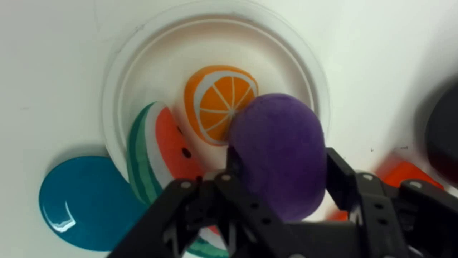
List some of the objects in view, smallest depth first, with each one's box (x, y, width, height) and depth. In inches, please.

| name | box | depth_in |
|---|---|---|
| watermelon slice toy | [127, 101, 101, 157] | 6.7 |
| white plate | [102, 0, 228, 180] | 7.8 |
| orange slice toy | [184, 65, 74, 80] | 7.8 |
| black round object | [425, 83, 33, 101] | 8.1 |
| blue round object | [39, 156, 108, 95] | 9.2 |

